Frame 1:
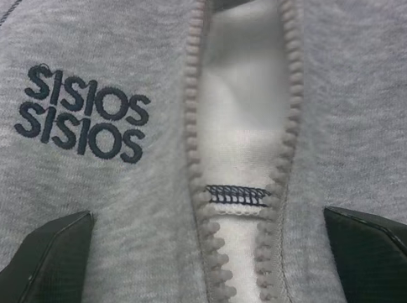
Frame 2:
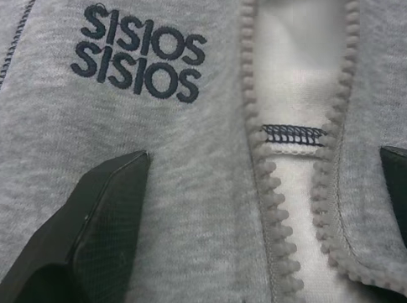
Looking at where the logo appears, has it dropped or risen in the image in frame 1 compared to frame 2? Dropped.
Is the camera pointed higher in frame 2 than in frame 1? No.
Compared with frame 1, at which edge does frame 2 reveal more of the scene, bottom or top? Bottom.
